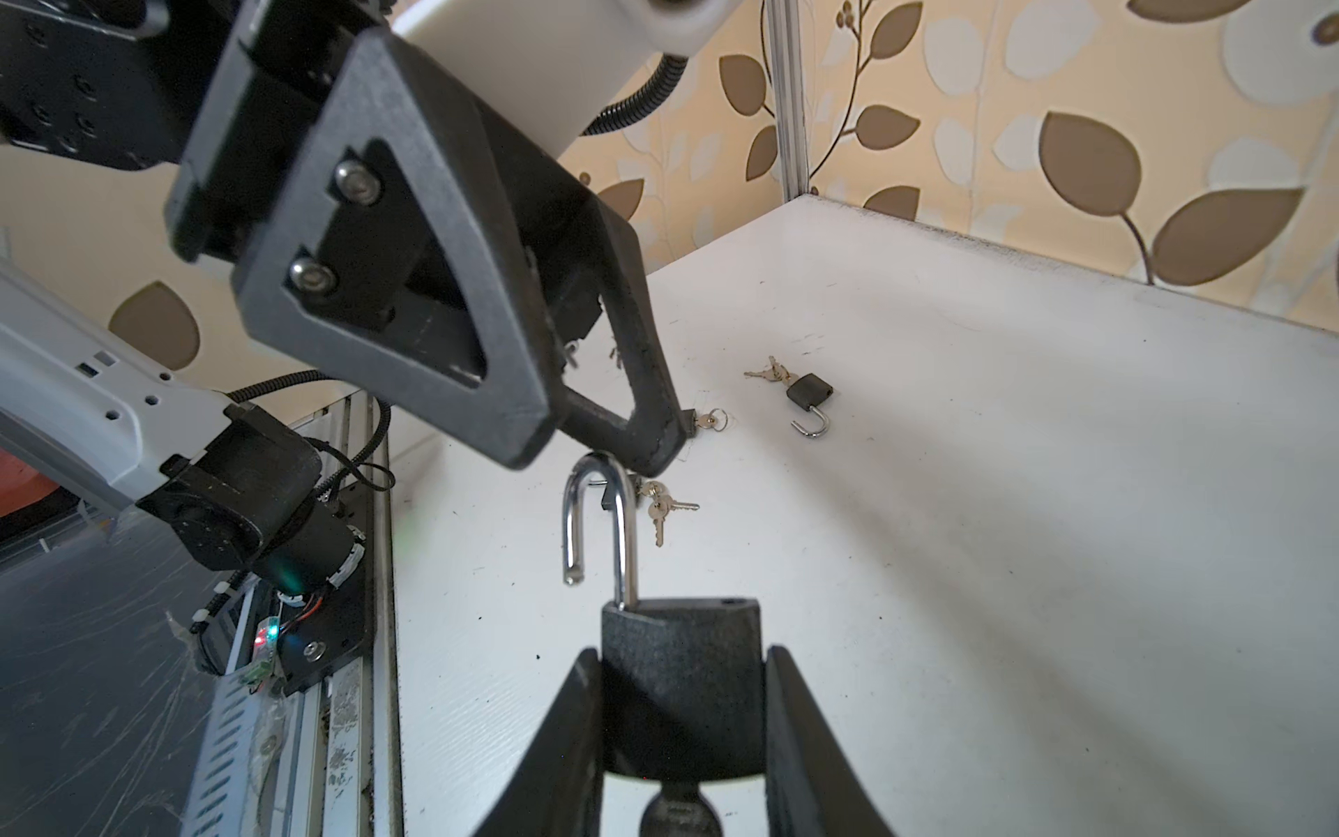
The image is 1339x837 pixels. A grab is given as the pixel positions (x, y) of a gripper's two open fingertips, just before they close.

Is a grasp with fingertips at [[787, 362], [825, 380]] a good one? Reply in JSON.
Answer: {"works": false, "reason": "misses"}

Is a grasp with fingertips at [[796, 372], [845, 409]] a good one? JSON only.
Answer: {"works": true}

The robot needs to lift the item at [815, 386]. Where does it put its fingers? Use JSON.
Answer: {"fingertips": [[785, 411], [831, 380]]}

